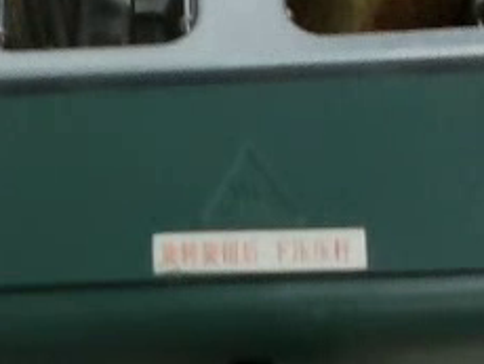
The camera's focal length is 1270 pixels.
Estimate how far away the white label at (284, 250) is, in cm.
18.0
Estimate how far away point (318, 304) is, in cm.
18.0
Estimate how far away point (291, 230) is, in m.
0.182
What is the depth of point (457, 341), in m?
0.184
